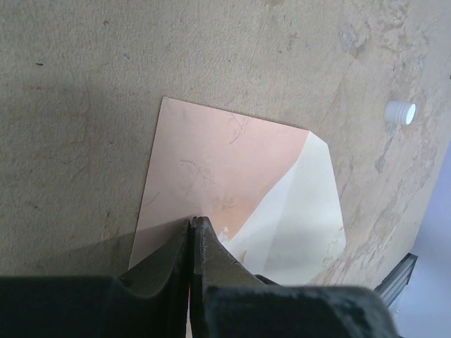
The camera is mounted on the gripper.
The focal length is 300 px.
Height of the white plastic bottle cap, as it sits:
20 mm
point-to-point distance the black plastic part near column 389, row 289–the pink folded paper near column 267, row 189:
545 mm
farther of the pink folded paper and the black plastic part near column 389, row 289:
The black plastic part
